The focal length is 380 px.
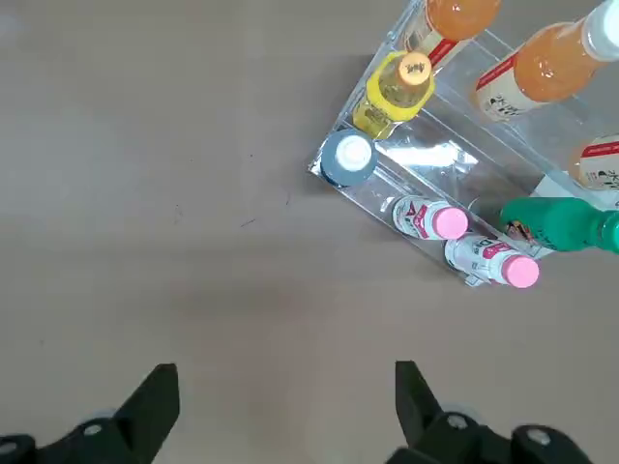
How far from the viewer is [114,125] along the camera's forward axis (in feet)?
2.099

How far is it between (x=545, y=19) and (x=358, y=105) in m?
0.394

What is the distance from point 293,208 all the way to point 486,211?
312mm

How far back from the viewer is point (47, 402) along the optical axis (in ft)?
2.269

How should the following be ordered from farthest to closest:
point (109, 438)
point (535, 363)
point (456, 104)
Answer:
point (535, 363), point (456, 104), point (109, 438)

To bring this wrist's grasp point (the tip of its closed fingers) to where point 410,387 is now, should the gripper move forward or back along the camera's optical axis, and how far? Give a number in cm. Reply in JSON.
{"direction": "back", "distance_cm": 3.8}

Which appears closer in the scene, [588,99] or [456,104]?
[456,104]

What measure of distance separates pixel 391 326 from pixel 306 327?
0.153 metres

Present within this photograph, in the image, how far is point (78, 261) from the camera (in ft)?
2.182

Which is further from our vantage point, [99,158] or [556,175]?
[99,158]

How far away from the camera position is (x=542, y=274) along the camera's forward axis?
26.02 inches

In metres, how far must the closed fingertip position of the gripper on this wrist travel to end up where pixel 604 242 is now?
0.368

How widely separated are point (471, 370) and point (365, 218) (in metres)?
0.342

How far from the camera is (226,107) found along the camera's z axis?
63.6 cm

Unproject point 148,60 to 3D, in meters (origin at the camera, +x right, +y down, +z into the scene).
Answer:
(-0.274, -0.293, 0.628)

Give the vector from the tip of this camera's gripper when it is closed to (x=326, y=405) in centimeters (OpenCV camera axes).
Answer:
(3.8, 26.3, 53.4)

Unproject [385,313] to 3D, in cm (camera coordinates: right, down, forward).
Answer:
(13.4, 14.4, 67.2)

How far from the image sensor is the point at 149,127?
640 mm

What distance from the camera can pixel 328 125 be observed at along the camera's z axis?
0.638 meters

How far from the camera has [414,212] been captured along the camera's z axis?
1.742ft

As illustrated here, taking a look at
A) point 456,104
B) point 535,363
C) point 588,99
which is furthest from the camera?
point 535,363

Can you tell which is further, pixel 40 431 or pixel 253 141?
pixel 40 431

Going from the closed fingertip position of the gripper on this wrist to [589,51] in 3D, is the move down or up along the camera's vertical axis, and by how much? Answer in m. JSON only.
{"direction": "up", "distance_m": 0.186}

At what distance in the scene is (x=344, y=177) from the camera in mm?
452

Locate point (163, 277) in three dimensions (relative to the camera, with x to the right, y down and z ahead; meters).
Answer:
(-0.262, 0.079, 0.667)

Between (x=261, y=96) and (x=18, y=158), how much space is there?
0.437 metres

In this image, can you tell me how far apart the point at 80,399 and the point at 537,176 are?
88.6 centimetres
